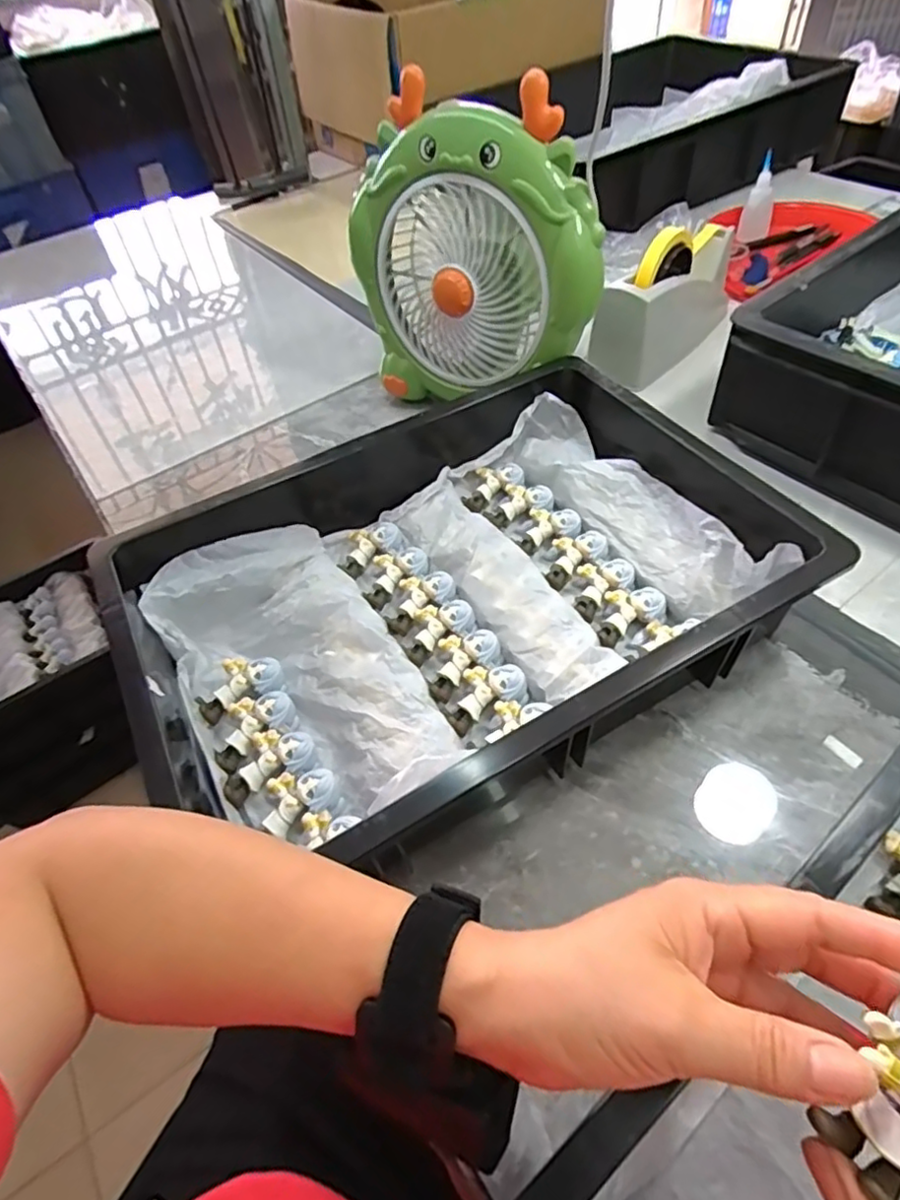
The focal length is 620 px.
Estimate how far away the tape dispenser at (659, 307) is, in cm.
68.2
